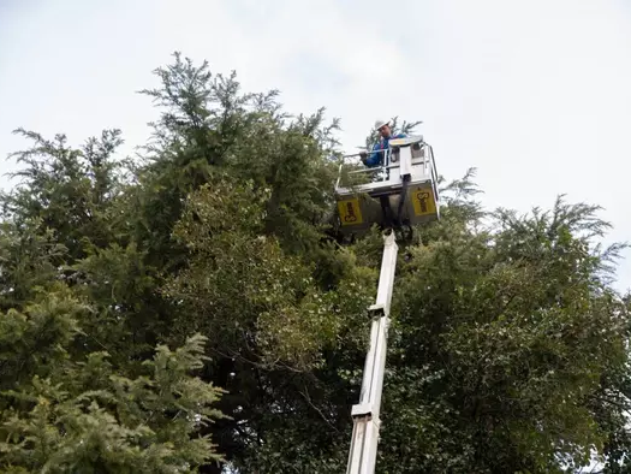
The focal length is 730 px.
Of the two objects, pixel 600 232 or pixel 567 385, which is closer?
pixel 567 385

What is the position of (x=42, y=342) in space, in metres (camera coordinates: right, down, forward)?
(-3.19, 1.23, 8.59)

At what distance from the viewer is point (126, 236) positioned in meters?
12.8

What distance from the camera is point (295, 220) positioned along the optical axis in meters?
12.5

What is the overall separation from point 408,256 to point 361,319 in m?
3.10

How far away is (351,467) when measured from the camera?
8.56 meters

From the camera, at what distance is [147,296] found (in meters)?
12.1

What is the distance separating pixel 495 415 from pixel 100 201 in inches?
333

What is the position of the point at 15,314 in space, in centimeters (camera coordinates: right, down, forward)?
(-343, 89, 840)

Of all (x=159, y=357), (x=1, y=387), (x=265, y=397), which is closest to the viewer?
(x=159, y=357)

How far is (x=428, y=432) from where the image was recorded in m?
11.3

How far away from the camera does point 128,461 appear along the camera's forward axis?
22.2 ft

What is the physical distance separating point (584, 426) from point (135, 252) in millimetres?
7694

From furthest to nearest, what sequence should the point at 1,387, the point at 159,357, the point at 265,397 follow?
1. the point at 265,397
2. the point at 1,387
3. the point at 159,357

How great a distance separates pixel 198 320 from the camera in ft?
37.2

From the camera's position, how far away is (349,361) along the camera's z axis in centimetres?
1218

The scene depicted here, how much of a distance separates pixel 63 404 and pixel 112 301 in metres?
4.38

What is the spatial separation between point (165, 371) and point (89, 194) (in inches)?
302

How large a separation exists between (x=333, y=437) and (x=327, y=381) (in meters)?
0.98

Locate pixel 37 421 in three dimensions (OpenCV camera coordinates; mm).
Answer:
(-2622, 1743, 6943)

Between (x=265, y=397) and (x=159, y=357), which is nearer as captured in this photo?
(x=159, y=357)

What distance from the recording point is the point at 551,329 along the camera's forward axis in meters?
11.7
